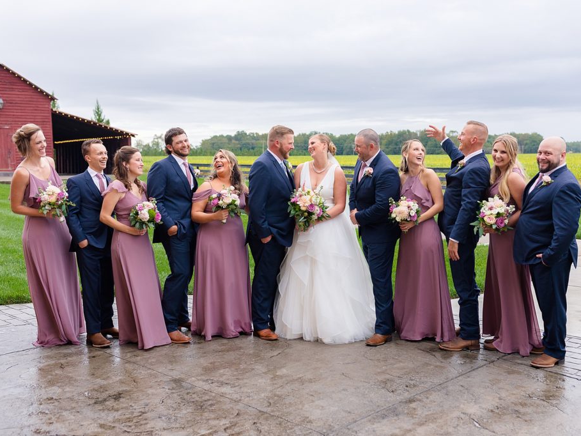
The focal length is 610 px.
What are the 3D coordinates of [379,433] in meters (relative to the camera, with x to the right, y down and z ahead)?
(0.64, 1.56, 4.39)

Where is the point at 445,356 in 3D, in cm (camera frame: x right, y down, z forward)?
(159, 141, 618)

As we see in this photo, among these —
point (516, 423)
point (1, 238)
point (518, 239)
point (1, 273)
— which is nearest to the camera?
point (516, 423)

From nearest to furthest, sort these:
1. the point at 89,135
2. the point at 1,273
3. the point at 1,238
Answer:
the point at 1,273
the point at 1,238
the point at 89,135

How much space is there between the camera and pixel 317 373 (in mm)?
5707

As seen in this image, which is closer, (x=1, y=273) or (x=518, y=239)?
(x=518, y=239)

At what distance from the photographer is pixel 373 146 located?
6789 mm

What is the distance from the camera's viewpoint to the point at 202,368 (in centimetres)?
588

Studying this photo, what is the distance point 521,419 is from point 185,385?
9.22ft

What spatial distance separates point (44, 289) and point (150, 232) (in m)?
10.5

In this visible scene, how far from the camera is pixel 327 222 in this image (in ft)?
22.8

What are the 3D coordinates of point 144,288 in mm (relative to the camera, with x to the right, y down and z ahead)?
(-1594, 773, 6694)

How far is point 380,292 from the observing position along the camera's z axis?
22.2 ft

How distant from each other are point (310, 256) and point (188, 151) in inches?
72.5

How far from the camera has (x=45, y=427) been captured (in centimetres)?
457

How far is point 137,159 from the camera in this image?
6.66m

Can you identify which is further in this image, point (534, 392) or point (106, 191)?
point (106, 191)

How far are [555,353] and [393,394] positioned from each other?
73.1 inches

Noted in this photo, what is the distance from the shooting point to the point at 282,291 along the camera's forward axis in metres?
7.11

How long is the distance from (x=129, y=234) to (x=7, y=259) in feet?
23.4

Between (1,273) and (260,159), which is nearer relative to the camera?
(260,159)

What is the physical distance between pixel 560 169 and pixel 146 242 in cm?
440

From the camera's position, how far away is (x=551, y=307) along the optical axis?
19.1 ft
